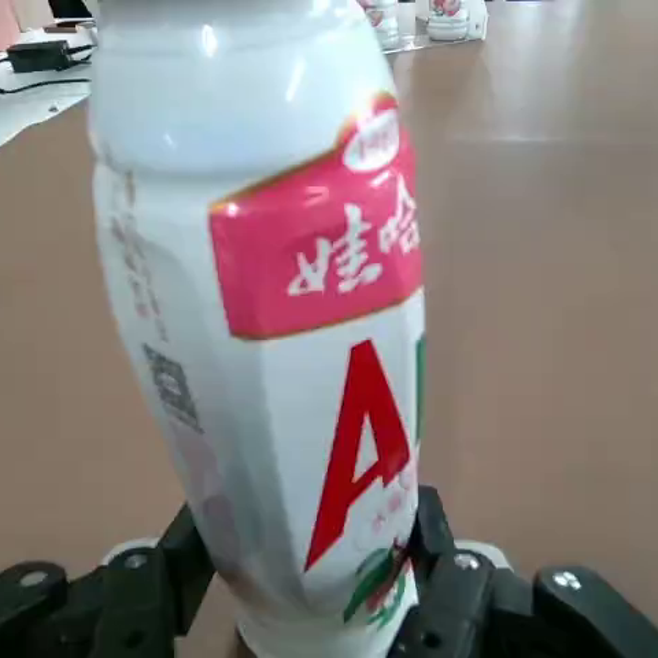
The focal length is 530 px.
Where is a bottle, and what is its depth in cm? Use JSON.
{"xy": [257, 209], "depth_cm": 6.3}
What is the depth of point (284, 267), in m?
0.066
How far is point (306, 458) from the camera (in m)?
0.085
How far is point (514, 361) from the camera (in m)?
0.265
